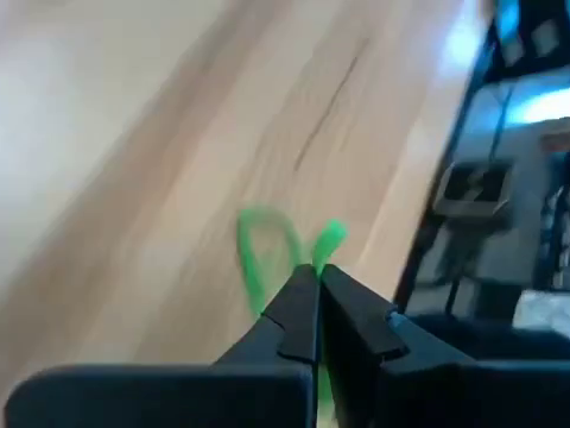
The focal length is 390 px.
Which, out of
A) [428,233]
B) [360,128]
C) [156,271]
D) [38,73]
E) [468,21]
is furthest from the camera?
[468,21]

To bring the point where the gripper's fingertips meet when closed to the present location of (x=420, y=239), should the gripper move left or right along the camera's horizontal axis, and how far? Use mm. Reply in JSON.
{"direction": "right", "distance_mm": 86}

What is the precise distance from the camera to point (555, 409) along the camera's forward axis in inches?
1.40

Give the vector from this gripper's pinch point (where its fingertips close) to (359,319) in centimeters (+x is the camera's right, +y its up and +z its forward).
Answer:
(0.6, 0.1, -3.9)

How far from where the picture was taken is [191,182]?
153 mm

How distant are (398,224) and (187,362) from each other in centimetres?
16.0

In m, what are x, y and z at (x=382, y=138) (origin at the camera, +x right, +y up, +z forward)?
(0.061, 0.047, 0.241)

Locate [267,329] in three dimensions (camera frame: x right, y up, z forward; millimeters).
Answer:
(-3, -20, 67)

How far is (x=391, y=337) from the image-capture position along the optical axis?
6.4 centimetres

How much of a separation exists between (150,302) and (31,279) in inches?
1.56

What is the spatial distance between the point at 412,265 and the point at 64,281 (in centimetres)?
21.2

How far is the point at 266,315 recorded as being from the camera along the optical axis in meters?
0.072

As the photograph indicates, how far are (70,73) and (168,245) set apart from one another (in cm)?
6.7

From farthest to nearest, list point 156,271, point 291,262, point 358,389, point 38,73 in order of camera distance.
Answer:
point 291,262
point 156,271
point 38,73
point 358,389

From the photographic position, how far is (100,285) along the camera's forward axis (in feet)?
0.424

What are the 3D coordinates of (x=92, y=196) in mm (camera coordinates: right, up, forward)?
(-65, 6, 128)

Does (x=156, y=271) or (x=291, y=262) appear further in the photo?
(x=291, y=262)

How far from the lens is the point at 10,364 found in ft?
0.366

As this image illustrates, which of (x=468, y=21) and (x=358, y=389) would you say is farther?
(x=468, y=21)

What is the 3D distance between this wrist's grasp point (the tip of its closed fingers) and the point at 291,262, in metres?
0.079

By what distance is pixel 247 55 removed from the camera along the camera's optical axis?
172mm

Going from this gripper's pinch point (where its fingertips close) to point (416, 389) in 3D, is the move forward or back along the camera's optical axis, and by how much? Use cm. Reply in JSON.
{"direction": "back", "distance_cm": 6.5}

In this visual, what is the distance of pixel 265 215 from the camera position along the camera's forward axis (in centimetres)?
17.8

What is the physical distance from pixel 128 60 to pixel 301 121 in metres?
0.086

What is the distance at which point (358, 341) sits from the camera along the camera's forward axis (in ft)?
0.213

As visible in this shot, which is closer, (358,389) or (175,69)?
(358,389)

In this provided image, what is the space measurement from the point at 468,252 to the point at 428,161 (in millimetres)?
72
